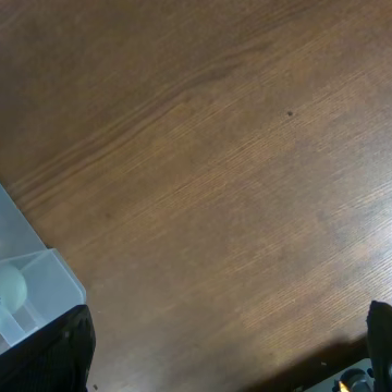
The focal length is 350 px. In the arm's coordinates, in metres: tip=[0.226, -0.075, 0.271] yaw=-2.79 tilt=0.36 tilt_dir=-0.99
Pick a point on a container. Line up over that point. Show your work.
Container: pixel (9, 251)
Going straight down, the gripper lands at: (245, 207)
Error right in the picture: about -0.269 m
Error up in the picture: about -0.056 m
Picture right, in the arm's axes = (cos(yaw), sin(yaw)) = (cos(-2.79), sin(-2.79)) = (-0.939, -0.344)
Picture up, in the arm's axes = (-sin(yaw), cos(yaw)) = (0.344, -0.939)
Move = error right * picture right + error up * picture up = -0.269 * (-0.939, -0.344) + (-0.056) * (0.344, -0.939) = (0.233, 0.145) m
Target = tip + move = (0.226, -0.075) + (0.233, 0.145) = (0.459, 0.070) m
Distance to move = sqrt(0.233^2 + 0.145^2) = 0.274 m
Lined up already (within 0.02 m)? 0.274 >= 0.02, so no
